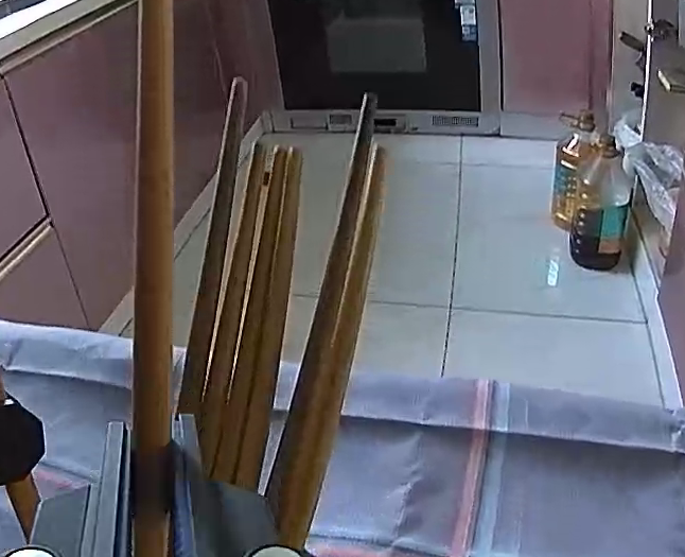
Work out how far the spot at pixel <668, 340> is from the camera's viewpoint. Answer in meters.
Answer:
1.28 m
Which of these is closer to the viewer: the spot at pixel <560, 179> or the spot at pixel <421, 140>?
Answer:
The spot at pixel <560, 179>
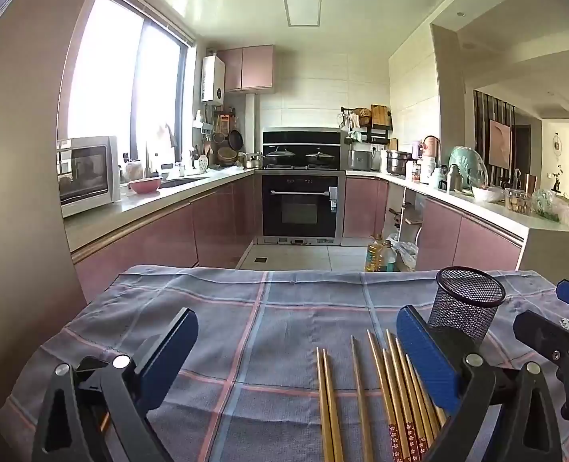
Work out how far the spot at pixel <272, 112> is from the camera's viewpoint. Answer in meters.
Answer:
2.72 m
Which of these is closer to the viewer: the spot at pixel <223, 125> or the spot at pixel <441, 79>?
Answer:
The spot at pixel <441, 79>
